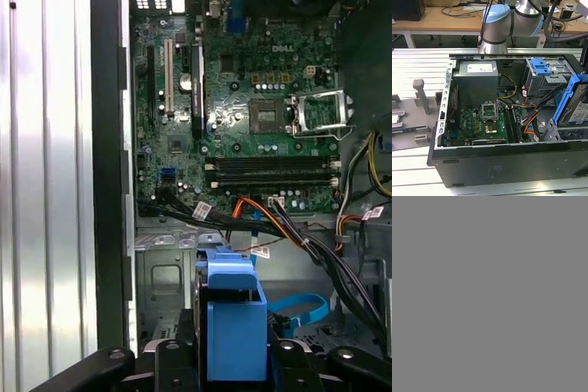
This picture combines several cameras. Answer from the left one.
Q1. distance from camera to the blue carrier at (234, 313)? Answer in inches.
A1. approximately 4.4 inches

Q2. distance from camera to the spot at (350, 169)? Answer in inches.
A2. approximately 15.2 inches

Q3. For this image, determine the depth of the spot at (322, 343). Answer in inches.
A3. approximately 14.3 inches

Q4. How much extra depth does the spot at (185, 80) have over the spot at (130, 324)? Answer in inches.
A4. approximately 6.0 inches

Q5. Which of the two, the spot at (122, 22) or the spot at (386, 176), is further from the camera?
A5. the spot at (386, 176)

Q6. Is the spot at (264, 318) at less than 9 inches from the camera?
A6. yes

